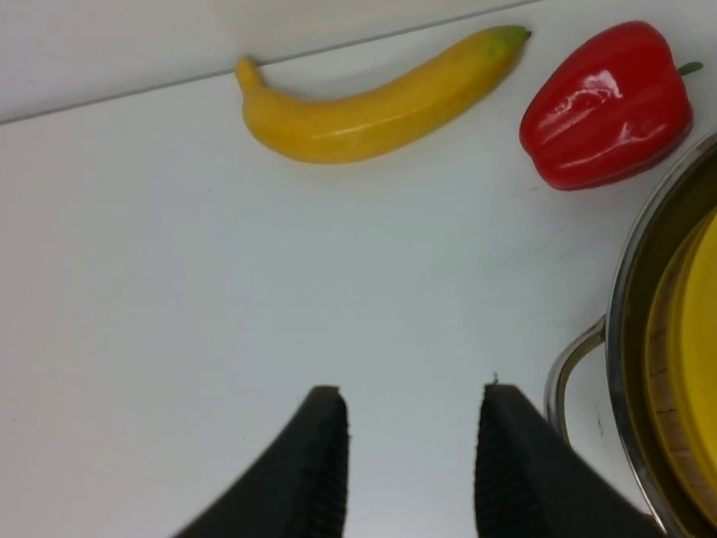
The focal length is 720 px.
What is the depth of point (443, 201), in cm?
44.3
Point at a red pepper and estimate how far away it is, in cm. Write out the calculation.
Pixel: (608, 115)
Opposite edges: (563, 62), (660, 160)
Span in the image = √((660 − 563)² + (160 − 62)²) = 138 px
Real span ≈ 7.4 cm
Depth = focal length × real span / span in the image = 720 × 7.4 / 138 = 38.6 cm
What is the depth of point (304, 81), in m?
0.479
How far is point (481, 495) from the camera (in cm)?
11.1
